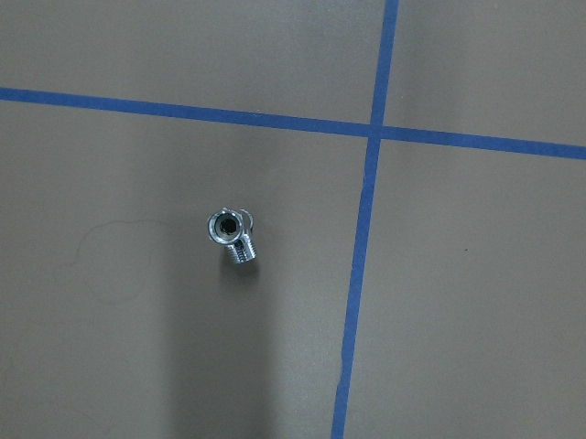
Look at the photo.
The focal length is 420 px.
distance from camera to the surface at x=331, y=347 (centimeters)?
34.1
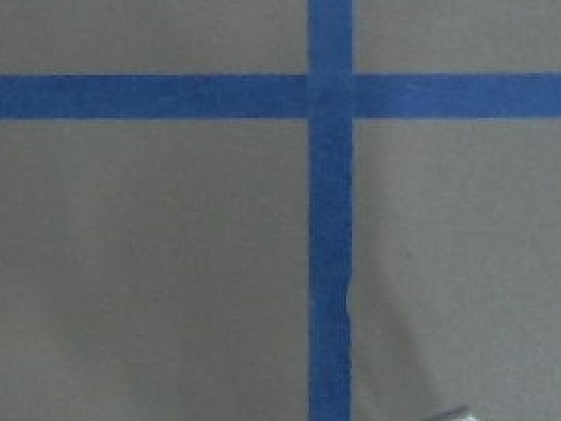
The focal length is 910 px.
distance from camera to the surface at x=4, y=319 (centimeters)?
21.3
